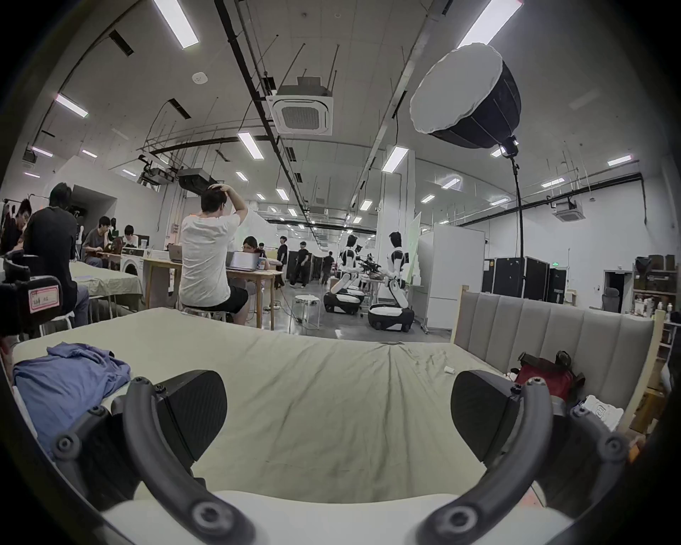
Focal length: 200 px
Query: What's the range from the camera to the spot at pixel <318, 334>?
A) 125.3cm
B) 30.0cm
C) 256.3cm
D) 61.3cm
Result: C) 256.3cm
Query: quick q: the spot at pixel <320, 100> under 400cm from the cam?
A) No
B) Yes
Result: B) Yes
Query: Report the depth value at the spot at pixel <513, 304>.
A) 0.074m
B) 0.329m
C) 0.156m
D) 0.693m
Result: D) 0.693m
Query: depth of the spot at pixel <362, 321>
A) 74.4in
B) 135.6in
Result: B) 135.6in
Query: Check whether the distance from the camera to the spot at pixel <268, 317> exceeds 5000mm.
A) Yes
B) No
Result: B) No
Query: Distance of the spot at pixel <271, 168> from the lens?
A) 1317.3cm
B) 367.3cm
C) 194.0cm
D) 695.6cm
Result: D) 695.6cm
